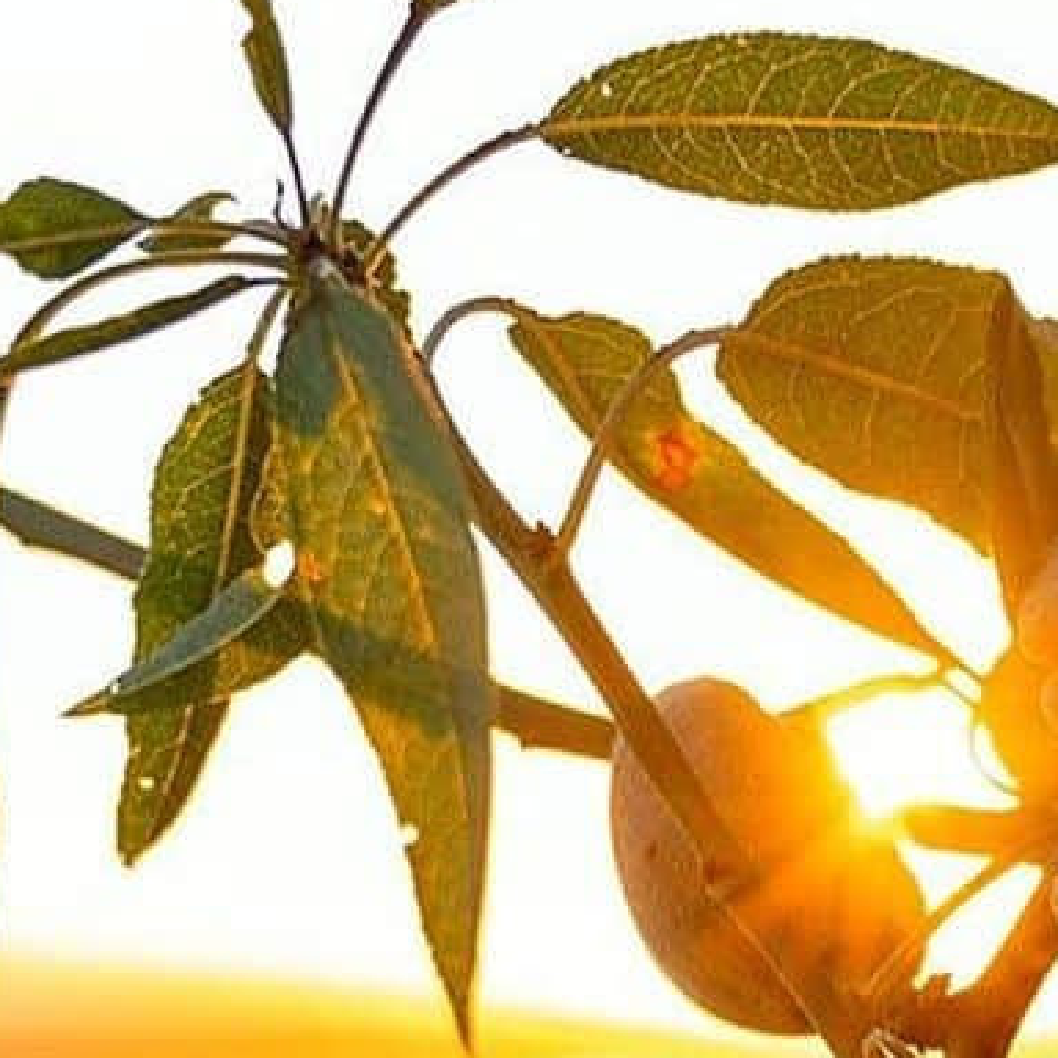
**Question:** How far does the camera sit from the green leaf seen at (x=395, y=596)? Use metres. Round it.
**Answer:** It's 0.41 m away.

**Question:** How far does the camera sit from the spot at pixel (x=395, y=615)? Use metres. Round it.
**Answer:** It's 0.41 m away.

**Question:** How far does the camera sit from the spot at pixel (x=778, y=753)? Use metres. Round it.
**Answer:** It's 0.45 m away.

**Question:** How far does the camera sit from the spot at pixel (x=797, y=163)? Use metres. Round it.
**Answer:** It's 0.46 m away.

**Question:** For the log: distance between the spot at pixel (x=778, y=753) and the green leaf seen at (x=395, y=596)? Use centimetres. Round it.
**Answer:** That's roughly 5 cm.

